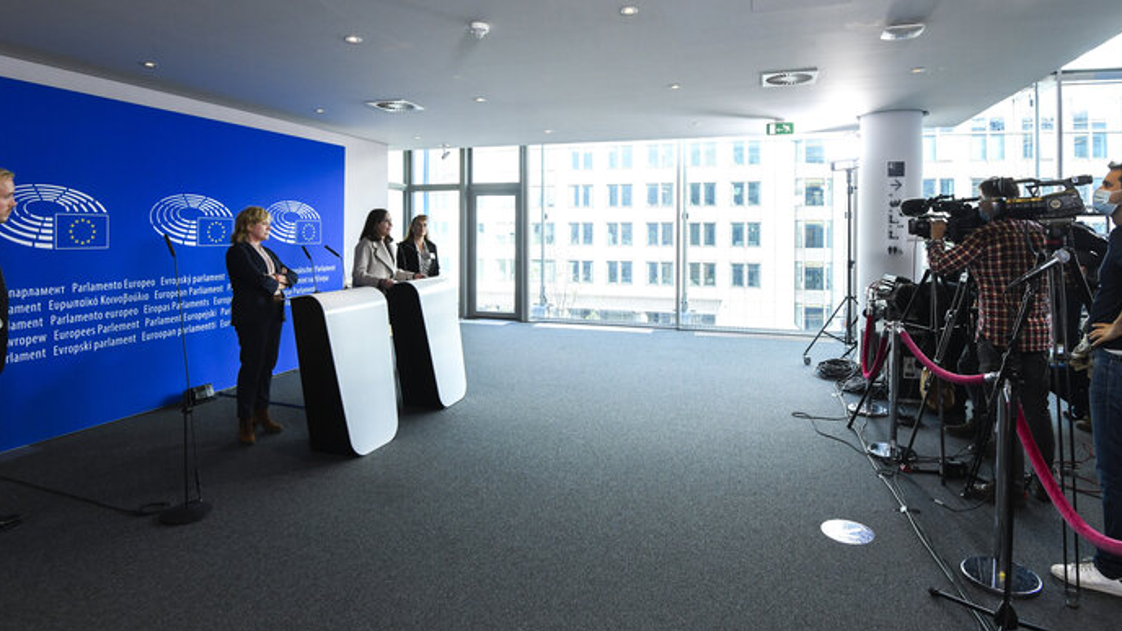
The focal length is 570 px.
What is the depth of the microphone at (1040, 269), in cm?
194.8
